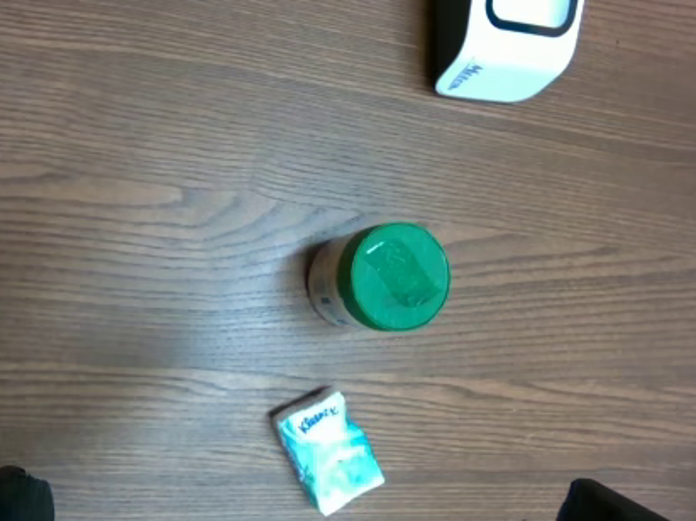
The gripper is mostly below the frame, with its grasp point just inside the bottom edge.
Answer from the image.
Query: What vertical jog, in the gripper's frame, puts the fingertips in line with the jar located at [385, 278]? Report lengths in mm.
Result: down 55 mm
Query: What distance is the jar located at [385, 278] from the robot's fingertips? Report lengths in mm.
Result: 238 mm
